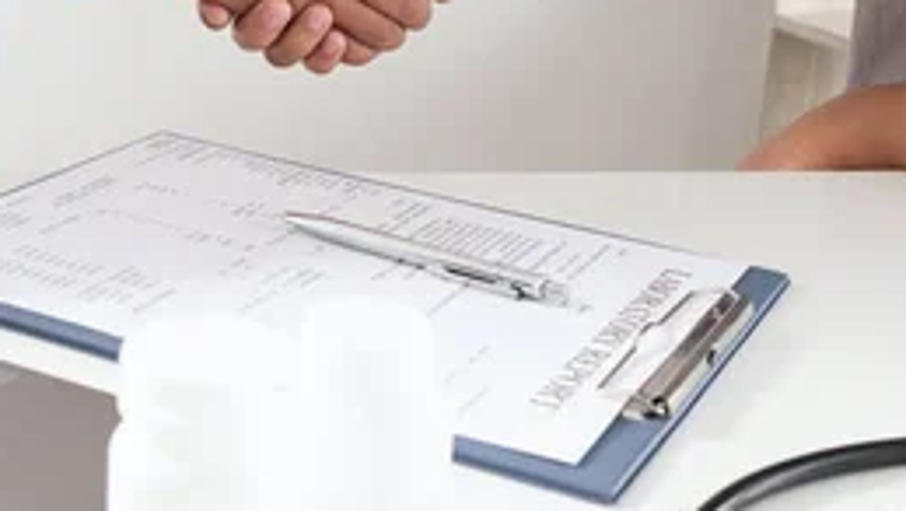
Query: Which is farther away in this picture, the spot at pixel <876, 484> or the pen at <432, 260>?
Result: pen at <432, 260>
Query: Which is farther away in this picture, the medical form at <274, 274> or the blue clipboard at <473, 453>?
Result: medical form
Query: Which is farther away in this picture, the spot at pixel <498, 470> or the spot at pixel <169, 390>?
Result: spot at pixel <498, 470>
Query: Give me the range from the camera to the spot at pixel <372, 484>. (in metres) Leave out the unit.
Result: 0.745
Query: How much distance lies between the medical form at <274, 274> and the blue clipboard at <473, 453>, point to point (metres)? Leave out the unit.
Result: 0.156
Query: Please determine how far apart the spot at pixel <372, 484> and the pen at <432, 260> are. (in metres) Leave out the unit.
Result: 0.216
